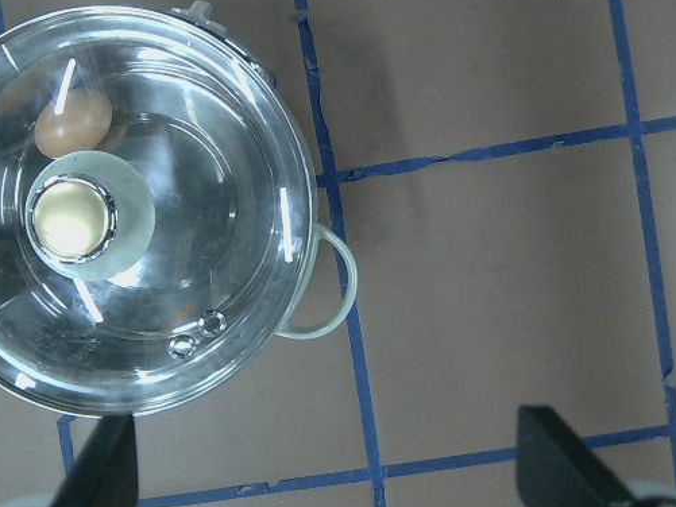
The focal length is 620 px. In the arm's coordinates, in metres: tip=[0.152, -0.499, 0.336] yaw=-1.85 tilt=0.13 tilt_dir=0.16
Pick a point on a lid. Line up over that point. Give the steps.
Lid: pixel (112, 175)
Going straight down, the gripper lands at: (317, 281)
Offset right in the image ≈ -0.104 m
Offset up in the image ≈ 0.075 m
Image right, in the arm's axes = (cos(yaw), sin(yaw)) = (cos(-1.85), sin(-1.85)) = (-0.276, -0.961)
Image up, in the arm's axes = (-sin(yaw), cos(yaw)) = (0.961, -0.276)
Move = offset right × image right + offset up × image up = -0.104 × (-0.276, -0.961) + 0.075 × (0.961, -0.276) = (0.101, 0.079) m
Target = tip + move = (0.152, -0.499) + (0.101, 0.079) = (0.253, -0.420) m
Distance to move = √(0.101² + 0.079²) = 0.128 m
Lined up to begin with (within 0.02 m)? 0.128 ≥ 0.02, so no
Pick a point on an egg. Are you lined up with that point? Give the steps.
Egg: pixel (73, 126)
Going straight down, the gripper lands at: (317, 281)
Offset right in the image ≈ -0.161 m
Offset up in the image ≈ 0.116 m
Image right, in the arm's axes = (cos(yaw), sin(yaw)) = (cos(-1.85), sin(-1.85)) = (-0.276, -0.961)
Image up, in the arm's axes = (-sin(yaw), cos(yaw)) = (0.961, -0.276)
Move = offset right × image right + offset up × image up = -0.161 × (-0.276, -0.961) + 0.116 × (0.961, -0.276) = (0.156, 0.123) m
Target = tip + move = (0.152, -0.499) + (0.156, 0.123) = (0.308, -0.376) m
Distance to move = √(0.156² + 0.123²) = 0.199 m
Lined up (within 0.02 m)? 0.199 ≥ 0.02, so no
